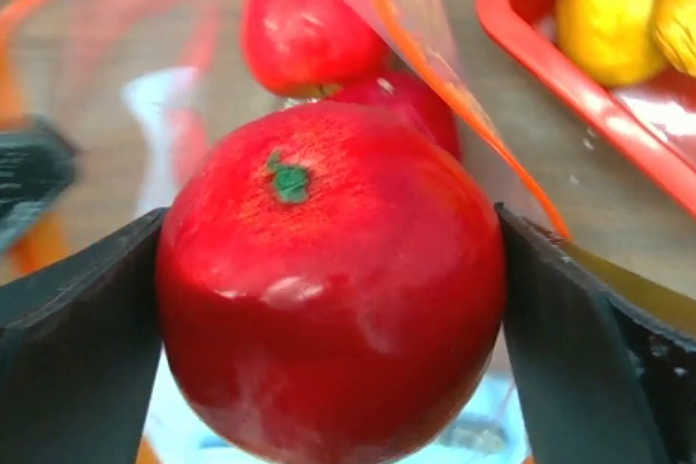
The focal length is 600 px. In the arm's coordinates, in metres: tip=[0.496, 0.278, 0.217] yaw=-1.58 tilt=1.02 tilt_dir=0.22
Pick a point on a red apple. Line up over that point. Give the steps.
Red apple: pixel (330, 256)
Going straight down, the gripper lands at: (331, 219)
Offset right in the picture: about 0.016 m
Offset up in the picture: about -0.005 m
Picture right, in the arm's axes = (cos(yaw), sin(yaw)) = (cos(-1.58), sin(-1.58)) = (-0.009, -1.000)
Picture up, in the arm's axes = (-sin(yaw), cos(yaw)) = (1.000, -0.009)
Move = offset right * picture right + offset up * picture up = 0.016 * (-0.009, -1.000) + (-0.005) * (1.000, -0.009) = (-0.005, -0.016) m
Target = tip + move = (0.496, 0.278) + (-0.005, -0.016) = (0.491, 0.262) m
Length of the move = sqrt((-0.005)^2 + (-0.016)^2) = 0.017 m
Already lined up (within 0.02 m)? 0.017 < 0.02, so yes
